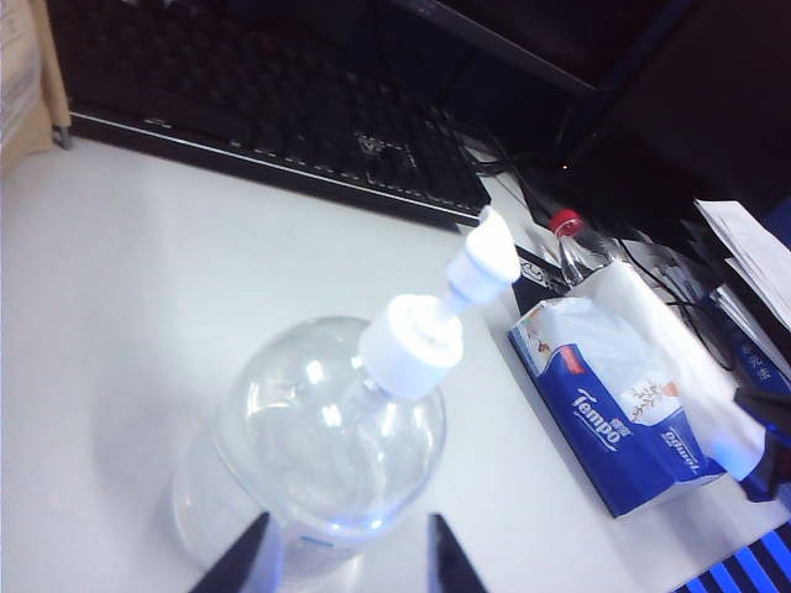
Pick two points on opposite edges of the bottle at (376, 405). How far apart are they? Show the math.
Real size ~ 7.4 cm
Endpoints: (276, 338), (442, 450)
Size in the image = sqrt((442 - 276)**2 + (450 - 338)**2) = 200 px
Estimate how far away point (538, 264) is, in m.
0.591
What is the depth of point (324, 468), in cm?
18.3
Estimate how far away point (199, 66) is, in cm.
39.0
